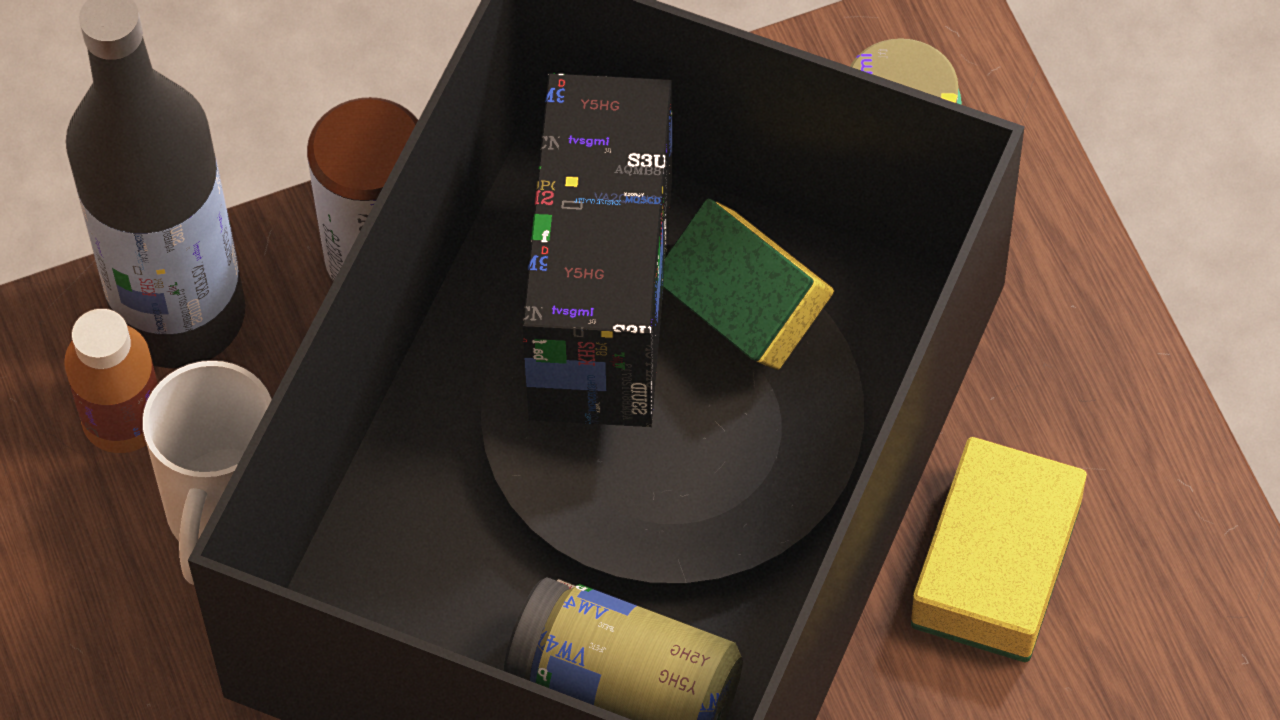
The bottle at [152, 196] is how far from the camera? A rough figure will do. Spell it out.
Two hundred eleven centimetres.
Guess how far the sponge at [743, 284] is from the lens. A rough figure will do. Spell it out.
Two hundred twenty-two centimetres.
Range to pixel [803, 6]? A rough figure will do. Spell it out.
Three hundred fifty centimetres.
pixel [492, 407] or pixel [236, 190] nearer to camera
Pixel [492, 407].
So how far is the plate at [698, 460] from pixel [703, 405]? A rough figure will do. Spell it out.
Three centimetres.
the depth at the plate at [698, 460]? A rough figure will do. Spell it out.
Two hundred twenty-three centimetres.
Taking depth into account, what's the distance between the sponge at [743, 284] and pixel [1277, 709]? A rough figure will do. Spell it out.
Thirty-seven centimetres.
Judging from the image, how far is the bottle at [152, 196] from pixel [236, 190]? A rough figure will do. Spell it out.
One hundred thirty-one centimetres.
